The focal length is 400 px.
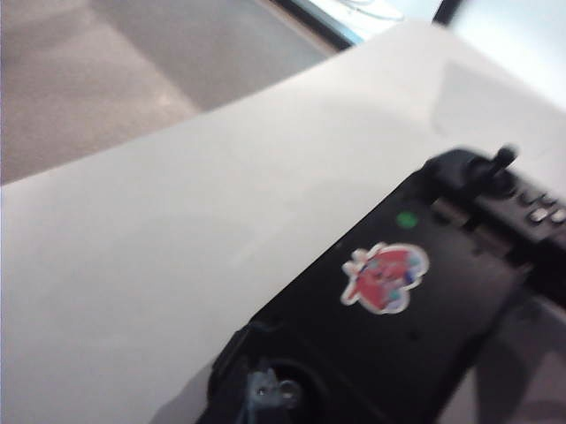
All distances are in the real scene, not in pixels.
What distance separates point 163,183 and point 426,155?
0.648 feet

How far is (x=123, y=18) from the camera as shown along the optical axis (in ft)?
4.852

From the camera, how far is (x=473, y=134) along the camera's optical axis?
0.342m

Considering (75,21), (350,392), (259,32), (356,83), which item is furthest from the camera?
(259,32)

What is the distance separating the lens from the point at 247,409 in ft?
0.287

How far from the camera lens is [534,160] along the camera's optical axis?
0.340 m

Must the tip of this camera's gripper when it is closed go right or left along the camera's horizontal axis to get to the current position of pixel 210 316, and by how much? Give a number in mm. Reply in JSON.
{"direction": "left", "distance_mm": 30}

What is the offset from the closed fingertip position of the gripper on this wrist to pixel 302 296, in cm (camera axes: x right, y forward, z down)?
(1.4, 8.7, 0.0)

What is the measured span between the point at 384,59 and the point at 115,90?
1104 mm

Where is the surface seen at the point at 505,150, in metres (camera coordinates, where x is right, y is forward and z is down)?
(0.123, 0.231, -0.036)

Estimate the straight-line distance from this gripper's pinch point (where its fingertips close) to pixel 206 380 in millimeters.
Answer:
98

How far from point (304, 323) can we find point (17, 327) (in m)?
0.126

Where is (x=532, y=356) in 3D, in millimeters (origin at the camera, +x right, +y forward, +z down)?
(137, 227, 81)

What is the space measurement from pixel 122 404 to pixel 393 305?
4.99 inches

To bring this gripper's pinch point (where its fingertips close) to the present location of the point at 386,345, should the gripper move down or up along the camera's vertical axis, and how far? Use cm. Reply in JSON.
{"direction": "down", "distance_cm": 2.1}

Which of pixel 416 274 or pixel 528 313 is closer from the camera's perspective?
pixel 416 274

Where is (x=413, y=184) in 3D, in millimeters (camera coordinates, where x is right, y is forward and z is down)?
(75, 245, -18)

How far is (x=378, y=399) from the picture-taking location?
0.529 ft

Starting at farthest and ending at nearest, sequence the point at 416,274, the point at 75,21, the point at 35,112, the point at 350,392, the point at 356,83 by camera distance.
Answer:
the point at 75,21, the point at 35,112, the point at 356,83, the point at 416,274, the point at 350,392

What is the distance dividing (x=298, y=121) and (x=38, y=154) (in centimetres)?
100.5

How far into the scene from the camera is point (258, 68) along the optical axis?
1.490m

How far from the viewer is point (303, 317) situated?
17.6cm

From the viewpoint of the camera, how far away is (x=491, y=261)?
0.713 feet

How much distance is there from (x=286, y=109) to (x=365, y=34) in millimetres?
1598

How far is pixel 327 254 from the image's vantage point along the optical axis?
0.201m

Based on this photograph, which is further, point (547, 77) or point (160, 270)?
point (547, 77)

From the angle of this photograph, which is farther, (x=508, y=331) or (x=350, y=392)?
(x=508, y=331)
